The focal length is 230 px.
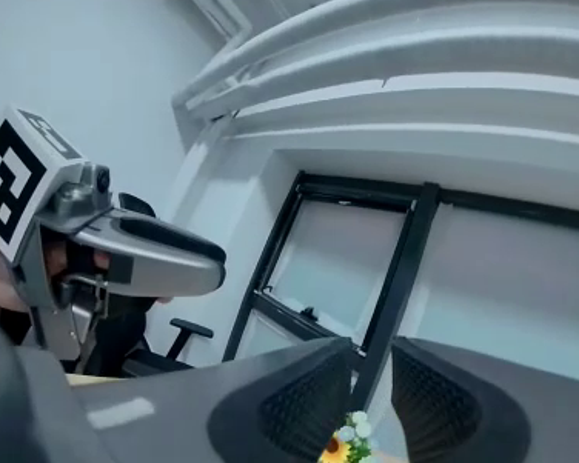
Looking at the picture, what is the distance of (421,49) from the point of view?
0.540m

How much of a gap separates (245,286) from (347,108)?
3.994ft

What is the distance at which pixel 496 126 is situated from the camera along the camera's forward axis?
22.56 inches

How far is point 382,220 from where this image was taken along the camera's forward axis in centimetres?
112.2

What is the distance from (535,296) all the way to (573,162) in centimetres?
54.9

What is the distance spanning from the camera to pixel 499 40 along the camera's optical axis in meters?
0.347

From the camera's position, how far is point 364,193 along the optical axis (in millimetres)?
1203

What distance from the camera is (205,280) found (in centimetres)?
17.3

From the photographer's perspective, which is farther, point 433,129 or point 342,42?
point 342,42

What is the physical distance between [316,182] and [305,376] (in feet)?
4.825

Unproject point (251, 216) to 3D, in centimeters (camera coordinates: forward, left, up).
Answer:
(145.7, 22.9, 9.2)

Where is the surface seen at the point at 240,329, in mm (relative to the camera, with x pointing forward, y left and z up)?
(1526, 338, -636)

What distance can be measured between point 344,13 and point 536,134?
795 mm

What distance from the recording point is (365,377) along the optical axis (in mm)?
875

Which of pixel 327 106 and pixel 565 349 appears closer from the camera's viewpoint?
pixel 565 349

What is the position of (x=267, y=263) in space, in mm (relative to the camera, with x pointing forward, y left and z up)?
(1538, 146, -206)

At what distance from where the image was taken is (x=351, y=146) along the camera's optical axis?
1011 mm

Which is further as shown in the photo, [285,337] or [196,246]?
[285,337]

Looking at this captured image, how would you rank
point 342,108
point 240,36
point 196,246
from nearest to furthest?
1. point 196,246
2. point 342,108
3. point 240,36

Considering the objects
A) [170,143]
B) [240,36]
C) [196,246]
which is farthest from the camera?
[170,143]

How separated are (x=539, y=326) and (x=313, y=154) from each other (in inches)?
53.76

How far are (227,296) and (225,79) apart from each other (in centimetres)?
126.8

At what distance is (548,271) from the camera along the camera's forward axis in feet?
1.736
